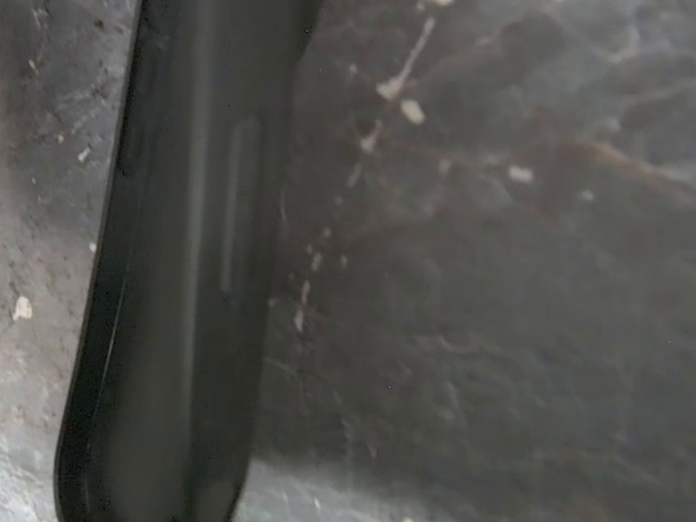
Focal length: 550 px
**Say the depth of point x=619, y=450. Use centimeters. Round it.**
That's 10 cm.

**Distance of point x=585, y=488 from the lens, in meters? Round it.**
Around 0.11 m.

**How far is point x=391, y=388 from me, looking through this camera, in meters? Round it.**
Point x=391, y=388 sits about 0.12 m away.

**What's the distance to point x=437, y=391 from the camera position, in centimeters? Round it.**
11 cm or so.

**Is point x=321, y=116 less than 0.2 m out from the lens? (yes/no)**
yes

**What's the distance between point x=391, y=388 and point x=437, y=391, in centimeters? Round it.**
About 1 cm.

